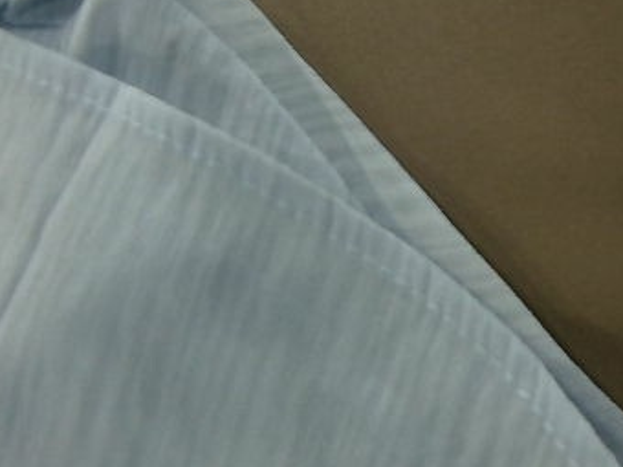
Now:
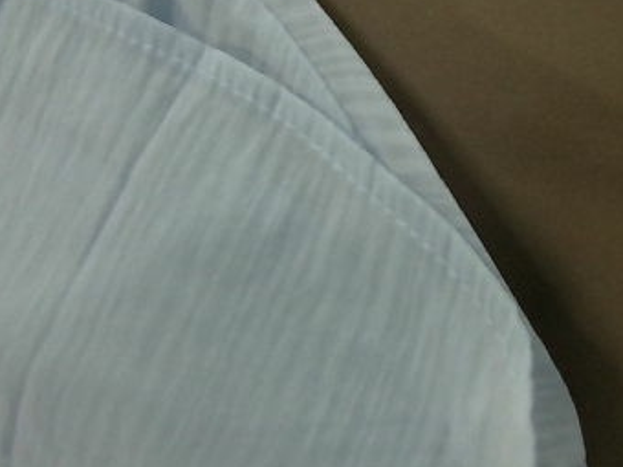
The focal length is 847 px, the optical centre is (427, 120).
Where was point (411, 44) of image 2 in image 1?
[384, 97]
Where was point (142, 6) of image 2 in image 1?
[82, 59]
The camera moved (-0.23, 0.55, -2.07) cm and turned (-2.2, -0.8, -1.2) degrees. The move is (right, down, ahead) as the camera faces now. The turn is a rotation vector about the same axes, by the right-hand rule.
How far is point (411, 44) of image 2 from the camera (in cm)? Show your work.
Same point in image 1: (384, 97)
Lens distortion: small
With the camera's turn undone = (384, 97) rotated by (2.2, 0.8, 1.2) degrees = (397, 64)
Disparity in y = 64 - 44 = 20 px
Pixels from centre = 64 - 120 = -56 px
Depth = (focal length * move down - pixels from centre * move ahead) / disparity = (847 * 0.55 - (-56) * (-2.07)) / 20 = (465.85 - 115.92) / 20 = 349.93 / 20 = 17.5 cm
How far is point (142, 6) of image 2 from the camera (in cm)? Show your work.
Same point in image 1: (82, 59)
Lens distortion: small
With the camera's turn undone = (82, 59) rotated by (2.2, 0.8, 1.2) degrees = (96, 20)
Disparity in x = 96 - 142 = -46 px
Pixels from centre = 96 - 427 = -331 px
Depth = (focal length * move right - pixels from centre * move ahead) / disparity = (847 * (-0.23) - (-331) * (-2.07)) / (-46) = (-194.81 - 685.17) / (-46) = -879.98 / (-46) = 19.1 cm
